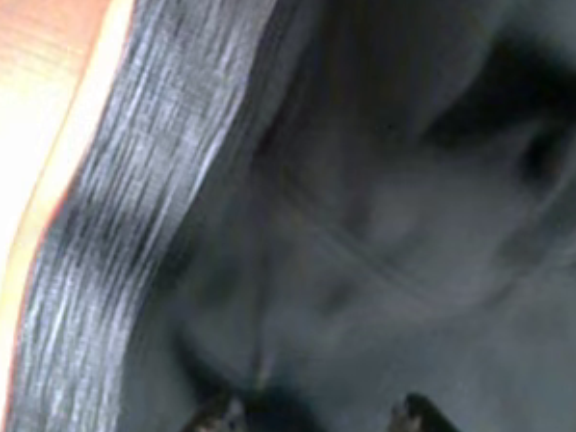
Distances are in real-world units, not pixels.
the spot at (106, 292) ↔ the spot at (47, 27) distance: 0.081 metres
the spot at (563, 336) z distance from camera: 0.239 metres
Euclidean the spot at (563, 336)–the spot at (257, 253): 0.127 metres
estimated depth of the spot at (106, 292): 0.202 metres
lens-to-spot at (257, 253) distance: 0.207 metres
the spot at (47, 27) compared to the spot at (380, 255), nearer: the spot at (47, 27)
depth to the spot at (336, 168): 0.202 metres
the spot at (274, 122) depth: 0.196 metres
